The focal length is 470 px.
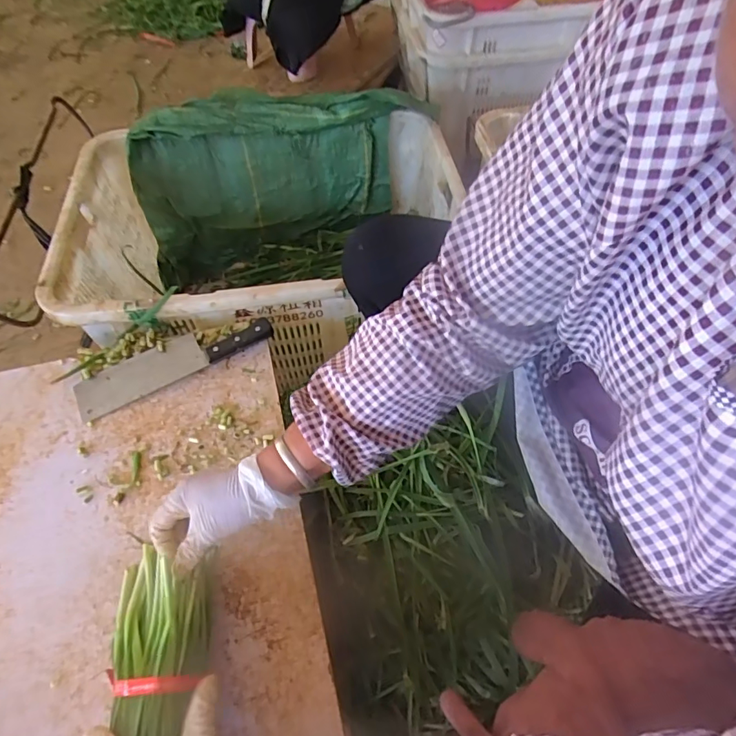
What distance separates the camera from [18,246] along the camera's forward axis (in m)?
1.175

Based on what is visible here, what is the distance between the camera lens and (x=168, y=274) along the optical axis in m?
1.088

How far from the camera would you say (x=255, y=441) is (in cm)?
59.3

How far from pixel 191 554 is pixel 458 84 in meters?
1.183

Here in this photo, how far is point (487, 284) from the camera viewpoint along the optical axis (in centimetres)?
35.9

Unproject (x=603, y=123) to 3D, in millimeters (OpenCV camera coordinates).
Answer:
(110, -114, 221)

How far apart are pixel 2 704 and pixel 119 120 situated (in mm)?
1479

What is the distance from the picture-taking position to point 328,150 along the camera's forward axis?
0.969 m

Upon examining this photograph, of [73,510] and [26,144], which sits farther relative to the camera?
[26,144]

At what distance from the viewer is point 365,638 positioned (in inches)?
22.42

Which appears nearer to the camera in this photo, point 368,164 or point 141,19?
point 368,164

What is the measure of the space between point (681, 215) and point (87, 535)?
619 mm

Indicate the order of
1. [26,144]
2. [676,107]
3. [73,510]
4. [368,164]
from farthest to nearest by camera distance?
[26,144], [368,164], [73,510], [676,107]

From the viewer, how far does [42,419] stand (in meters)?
0.609

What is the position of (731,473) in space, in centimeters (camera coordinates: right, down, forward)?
(14.2, 4.1, 18.4)

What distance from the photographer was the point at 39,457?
583 mm

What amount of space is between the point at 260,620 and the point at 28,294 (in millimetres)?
1073

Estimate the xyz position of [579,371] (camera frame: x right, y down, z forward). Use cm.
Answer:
(19.8, 0.3, 44.2)

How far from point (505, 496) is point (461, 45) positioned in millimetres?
1022

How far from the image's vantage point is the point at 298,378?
92.1 cm

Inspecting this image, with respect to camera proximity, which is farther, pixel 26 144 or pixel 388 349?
pixel 26 144

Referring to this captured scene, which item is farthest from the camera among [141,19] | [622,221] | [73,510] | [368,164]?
[141,19]

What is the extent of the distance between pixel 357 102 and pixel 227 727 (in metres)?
0.947
